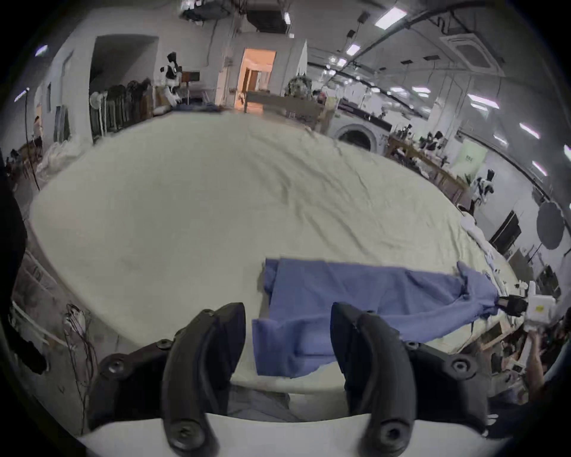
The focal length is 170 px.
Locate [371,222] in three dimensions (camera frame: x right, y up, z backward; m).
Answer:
(0.186, 0.013, -0.339)

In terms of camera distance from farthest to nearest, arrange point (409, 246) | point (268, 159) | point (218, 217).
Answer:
point (268, 159) → point (409, 246) → point (218, 217)

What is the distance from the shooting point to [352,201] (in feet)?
1.243

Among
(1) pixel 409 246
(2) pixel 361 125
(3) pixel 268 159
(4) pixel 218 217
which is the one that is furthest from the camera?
(2) pixel 361 125

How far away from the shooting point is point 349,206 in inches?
14.17

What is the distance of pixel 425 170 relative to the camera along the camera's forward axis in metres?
3.316

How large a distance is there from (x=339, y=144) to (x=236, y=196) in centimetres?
79.0

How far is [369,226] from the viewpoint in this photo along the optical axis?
1.076 ft

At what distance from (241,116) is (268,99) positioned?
759mm

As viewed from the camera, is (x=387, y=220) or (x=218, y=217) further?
(x=387, y=220)

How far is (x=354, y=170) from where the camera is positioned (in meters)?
0.551

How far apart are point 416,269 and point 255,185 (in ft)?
1.222

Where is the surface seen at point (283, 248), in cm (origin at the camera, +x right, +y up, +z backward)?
(-0.4, -2.7, -23.7)

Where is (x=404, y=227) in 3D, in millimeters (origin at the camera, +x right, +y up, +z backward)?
(306, 4, -371)

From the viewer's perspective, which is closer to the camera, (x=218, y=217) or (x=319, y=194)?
(x=218, y=217)

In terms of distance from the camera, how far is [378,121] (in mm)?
1237

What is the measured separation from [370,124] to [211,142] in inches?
58.91

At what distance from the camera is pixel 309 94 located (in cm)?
134.2

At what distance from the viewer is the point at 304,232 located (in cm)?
26.8

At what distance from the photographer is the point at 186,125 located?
20.35 inches

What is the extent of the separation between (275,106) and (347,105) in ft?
2.222

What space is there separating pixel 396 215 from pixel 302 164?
0.989 ft
